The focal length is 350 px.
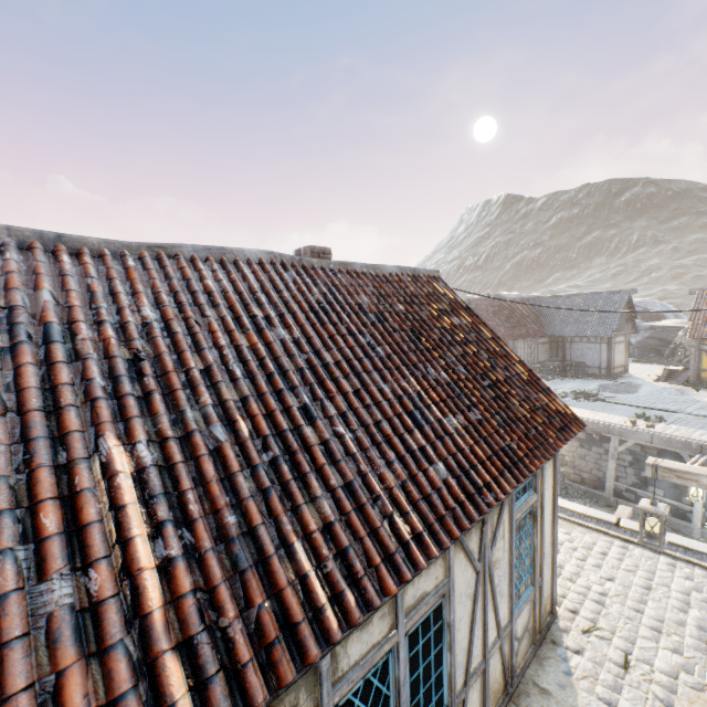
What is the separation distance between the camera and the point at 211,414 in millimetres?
3012

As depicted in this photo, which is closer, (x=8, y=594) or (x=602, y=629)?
(x=8, y=594)

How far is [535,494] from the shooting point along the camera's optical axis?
16.3 feet

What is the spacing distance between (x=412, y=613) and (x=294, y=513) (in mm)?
1427

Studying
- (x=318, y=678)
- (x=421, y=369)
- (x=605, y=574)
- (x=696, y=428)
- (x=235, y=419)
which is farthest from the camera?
(x=696, y=428)

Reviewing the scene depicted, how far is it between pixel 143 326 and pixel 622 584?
882cm

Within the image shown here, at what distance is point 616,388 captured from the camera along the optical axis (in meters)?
21.7

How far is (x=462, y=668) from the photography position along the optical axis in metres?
3.79

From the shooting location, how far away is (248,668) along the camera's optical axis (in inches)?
79.2

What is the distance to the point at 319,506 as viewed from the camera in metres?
2.91

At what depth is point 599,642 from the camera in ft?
17.7

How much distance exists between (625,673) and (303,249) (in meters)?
8.00

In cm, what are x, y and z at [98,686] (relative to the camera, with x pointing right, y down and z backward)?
(-126, 165, -175)

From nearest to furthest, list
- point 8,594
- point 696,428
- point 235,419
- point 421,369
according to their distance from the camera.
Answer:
point 8,594
point 235,419
point 421,369
point 696,428

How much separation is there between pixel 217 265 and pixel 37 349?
7.33 feet

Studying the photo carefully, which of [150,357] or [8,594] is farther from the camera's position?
[150,357]

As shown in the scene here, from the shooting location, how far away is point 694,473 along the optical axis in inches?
172

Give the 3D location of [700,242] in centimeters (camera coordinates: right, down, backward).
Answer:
(7795, -2491, -7931)

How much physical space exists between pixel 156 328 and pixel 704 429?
19487 millimetres

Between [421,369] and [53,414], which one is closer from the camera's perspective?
[53,414]

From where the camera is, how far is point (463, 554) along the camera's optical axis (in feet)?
12.1

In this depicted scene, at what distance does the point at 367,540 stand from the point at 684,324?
47.4 meters

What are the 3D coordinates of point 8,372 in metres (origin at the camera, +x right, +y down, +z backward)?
(-2.50, 0.14, -2.56)
